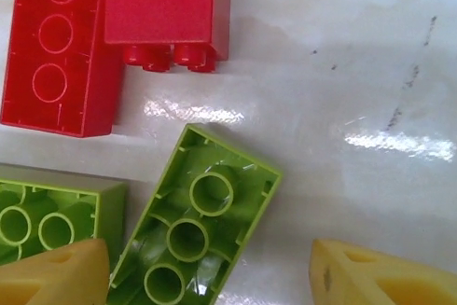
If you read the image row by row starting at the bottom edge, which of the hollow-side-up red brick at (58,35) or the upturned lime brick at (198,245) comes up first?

the upturned lime brick

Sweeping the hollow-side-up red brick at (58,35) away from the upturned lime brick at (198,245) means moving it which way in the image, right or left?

left

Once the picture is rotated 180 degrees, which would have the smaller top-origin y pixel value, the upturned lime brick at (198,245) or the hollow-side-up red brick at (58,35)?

the upturned lime brick

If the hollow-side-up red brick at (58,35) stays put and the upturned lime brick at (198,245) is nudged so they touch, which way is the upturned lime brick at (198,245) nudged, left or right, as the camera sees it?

left

